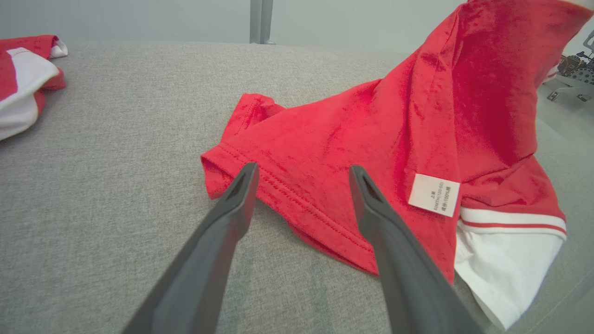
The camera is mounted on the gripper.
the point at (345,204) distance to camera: 6 inches
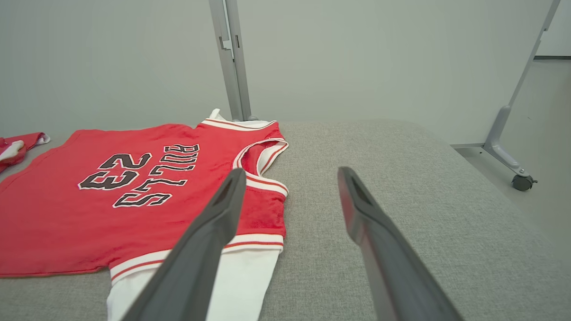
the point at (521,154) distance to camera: 38 inches
